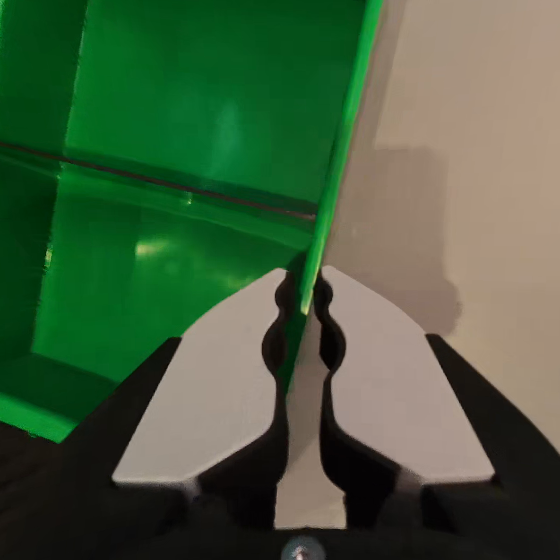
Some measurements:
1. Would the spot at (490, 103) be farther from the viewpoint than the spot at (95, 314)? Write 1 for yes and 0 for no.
0
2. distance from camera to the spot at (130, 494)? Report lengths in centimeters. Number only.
6.3
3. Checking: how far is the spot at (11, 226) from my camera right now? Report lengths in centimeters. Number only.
24.5
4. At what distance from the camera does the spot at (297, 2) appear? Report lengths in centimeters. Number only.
21.7
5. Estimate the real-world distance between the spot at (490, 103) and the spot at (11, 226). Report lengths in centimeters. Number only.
28.3
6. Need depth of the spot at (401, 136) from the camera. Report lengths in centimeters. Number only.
21.0
